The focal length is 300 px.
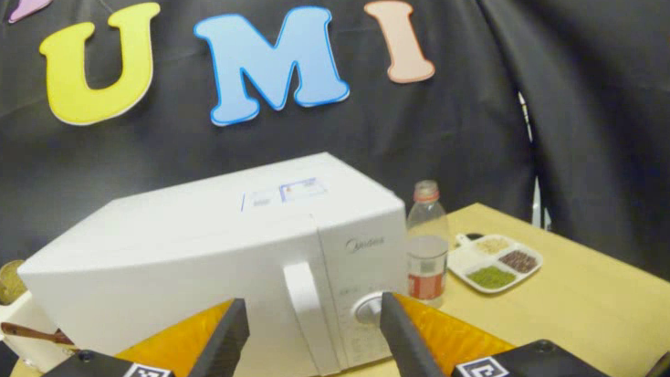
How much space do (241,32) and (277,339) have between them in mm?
730

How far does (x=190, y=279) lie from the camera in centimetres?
20.6

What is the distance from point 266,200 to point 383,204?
12.8 centimetres

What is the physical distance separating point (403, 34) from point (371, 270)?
0.83 m

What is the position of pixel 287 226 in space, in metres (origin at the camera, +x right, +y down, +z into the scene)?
(-0.037, 0.035, 0.228)

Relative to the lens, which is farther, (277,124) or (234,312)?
(277,124)

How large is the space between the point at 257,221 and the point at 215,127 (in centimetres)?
47.9

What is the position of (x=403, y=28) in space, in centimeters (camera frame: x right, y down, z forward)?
(22.7, -56.1, 77.1)

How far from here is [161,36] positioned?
528mm

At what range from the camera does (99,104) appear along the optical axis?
485mm

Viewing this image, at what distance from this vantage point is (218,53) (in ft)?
1.95

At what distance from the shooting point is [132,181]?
1.820 ft

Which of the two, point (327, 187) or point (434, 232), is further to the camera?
point (434, 232)

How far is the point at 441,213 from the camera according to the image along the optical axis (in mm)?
364

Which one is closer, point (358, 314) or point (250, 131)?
point (358, 314)

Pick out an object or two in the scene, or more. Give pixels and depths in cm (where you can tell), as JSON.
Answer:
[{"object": "table", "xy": [601, 308]}, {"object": "microwave", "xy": [200, 252], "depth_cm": 20.4}, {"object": "dial", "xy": [370, 308], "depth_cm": 26.5}, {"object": "divided tray", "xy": [497, 263], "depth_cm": 47.3}]

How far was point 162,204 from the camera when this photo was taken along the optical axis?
352 millimetres

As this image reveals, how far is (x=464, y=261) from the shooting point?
1.651 ft
